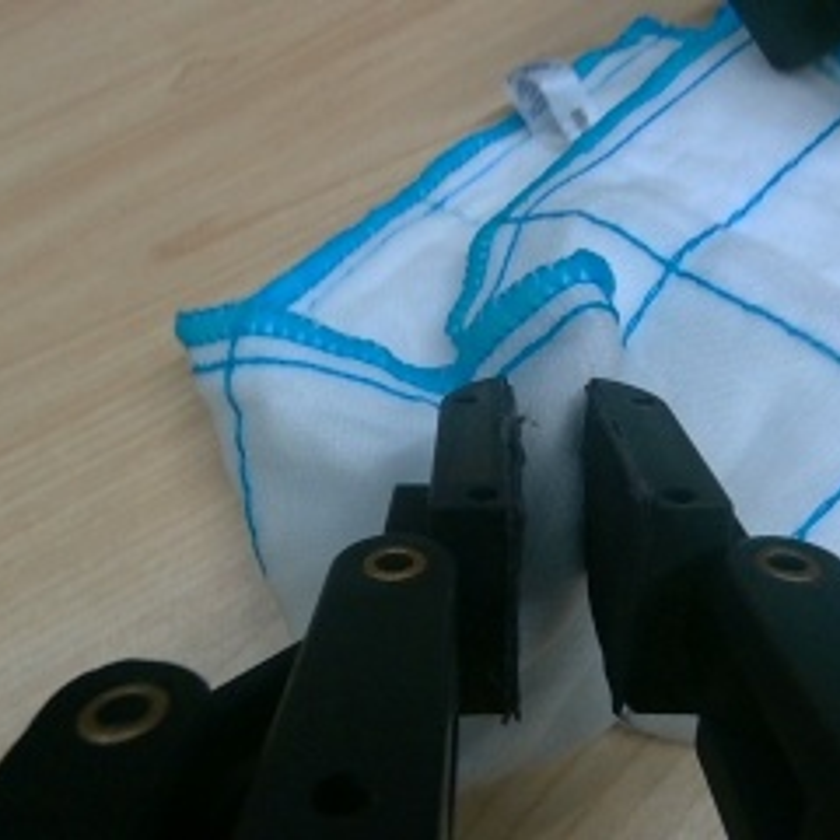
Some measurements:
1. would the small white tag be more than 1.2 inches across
no
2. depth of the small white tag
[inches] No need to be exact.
7 inches
